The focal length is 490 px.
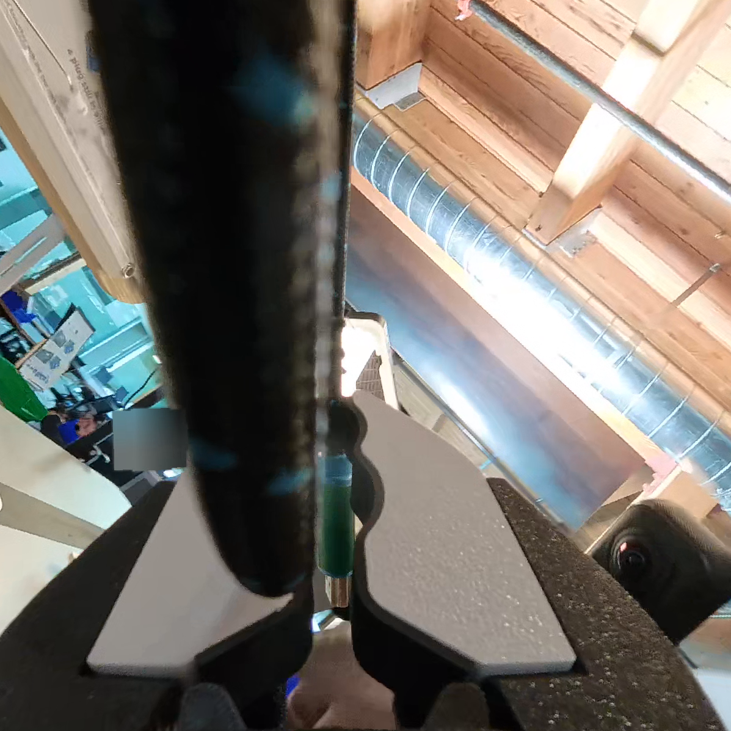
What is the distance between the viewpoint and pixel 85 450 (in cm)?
68.1

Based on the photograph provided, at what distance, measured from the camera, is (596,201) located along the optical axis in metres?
2.463

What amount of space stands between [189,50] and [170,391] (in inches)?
1.30

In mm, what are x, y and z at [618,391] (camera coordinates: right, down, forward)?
(933, 124, 1917)

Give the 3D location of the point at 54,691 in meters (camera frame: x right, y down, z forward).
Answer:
(-0.038, 0.040, 0.052)

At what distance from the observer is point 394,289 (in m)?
2.817

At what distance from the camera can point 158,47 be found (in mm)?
35

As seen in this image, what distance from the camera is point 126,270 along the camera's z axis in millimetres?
371

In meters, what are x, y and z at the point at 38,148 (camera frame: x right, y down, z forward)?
(-0.184, -0.117, 0.283)

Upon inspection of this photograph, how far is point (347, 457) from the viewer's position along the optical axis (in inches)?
4.62

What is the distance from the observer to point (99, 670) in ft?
0.182

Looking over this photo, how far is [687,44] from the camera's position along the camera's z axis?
1.786 metres

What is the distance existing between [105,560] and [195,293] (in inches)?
2.01

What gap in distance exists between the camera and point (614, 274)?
258.3 cm
